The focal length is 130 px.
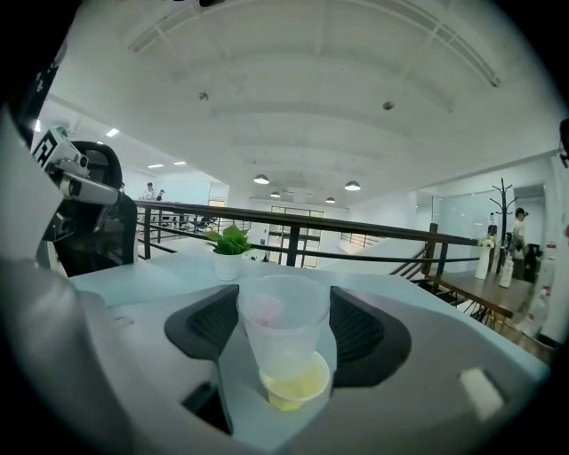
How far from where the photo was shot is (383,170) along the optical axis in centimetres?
391.2

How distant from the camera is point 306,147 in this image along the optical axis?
4320 millimetres

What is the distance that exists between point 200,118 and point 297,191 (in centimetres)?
511.0

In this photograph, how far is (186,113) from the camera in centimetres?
245.0

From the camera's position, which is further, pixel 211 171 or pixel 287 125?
pixel 211 171

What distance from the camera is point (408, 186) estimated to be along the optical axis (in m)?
2.854

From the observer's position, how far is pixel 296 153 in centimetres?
472.9

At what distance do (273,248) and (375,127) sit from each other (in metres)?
4.010

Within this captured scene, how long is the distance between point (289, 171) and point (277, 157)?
87.0cm

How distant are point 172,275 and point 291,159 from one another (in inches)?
221.34

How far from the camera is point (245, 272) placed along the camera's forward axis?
543 mm

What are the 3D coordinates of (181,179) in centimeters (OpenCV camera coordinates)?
(-529.7, -222.5, 574.9)

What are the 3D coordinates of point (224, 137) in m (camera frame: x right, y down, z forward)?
(-2.059, -2.901, 3.915)

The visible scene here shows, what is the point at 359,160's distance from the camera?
439.2 centimetres

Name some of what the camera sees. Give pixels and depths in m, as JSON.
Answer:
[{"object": "potted green plant", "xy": [232, 243], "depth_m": 0.428}]

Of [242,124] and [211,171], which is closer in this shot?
[242,124]

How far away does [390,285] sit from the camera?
49.4 cm

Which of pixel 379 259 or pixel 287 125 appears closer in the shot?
pixel 379 259
